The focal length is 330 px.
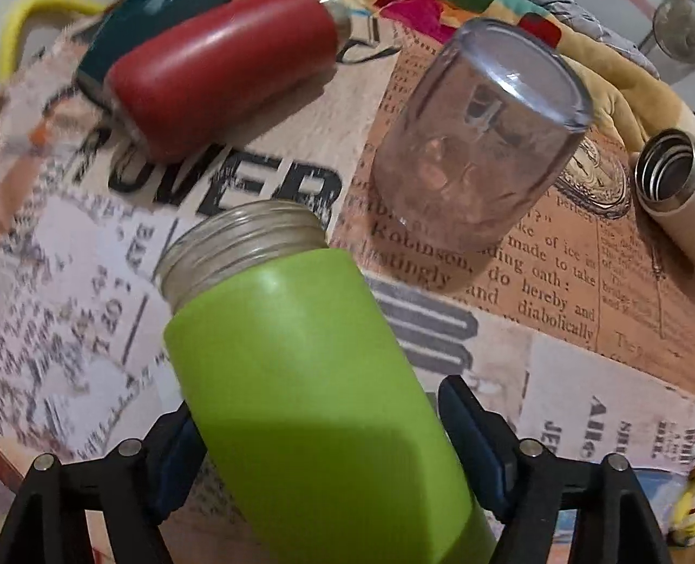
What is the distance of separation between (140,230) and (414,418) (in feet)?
0.442

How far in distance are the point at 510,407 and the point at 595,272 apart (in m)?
0.101

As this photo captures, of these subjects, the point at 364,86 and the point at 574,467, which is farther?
the point at 364,86

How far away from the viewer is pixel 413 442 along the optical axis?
2.76 inches

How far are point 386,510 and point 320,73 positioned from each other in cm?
20.5

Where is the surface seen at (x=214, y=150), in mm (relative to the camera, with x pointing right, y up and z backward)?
(-64, 65, -145)

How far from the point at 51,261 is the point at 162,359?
85mm

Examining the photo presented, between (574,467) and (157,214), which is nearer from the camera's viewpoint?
(574,467)

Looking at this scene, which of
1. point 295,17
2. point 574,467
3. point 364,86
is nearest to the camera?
point 574,467

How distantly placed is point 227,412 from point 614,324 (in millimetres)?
203

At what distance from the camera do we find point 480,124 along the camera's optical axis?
0.285 ft

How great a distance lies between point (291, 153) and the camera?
149 mm

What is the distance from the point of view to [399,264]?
13.8 centimetres

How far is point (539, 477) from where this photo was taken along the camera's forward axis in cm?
5.9

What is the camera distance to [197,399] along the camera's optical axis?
7.0 centimetres

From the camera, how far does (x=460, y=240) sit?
0.444 ft

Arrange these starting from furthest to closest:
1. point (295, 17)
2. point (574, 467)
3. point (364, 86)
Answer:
point (364, 86) → point (295, 17) → point (574, 467)

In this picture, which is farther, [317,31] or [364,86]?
[364,86]

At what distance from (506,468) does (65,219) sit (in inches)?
8.21

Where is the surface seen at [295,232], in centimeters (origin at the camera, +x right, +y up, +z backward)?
(-1.2, 1.2, -8.0)

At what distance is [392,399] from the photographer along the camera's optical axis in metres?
0.072

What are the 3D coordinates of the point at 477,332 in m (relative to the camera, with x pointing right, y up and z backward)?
(0.056, -0.021, -0.135)

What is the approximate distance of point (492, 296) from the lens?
5.55 inches
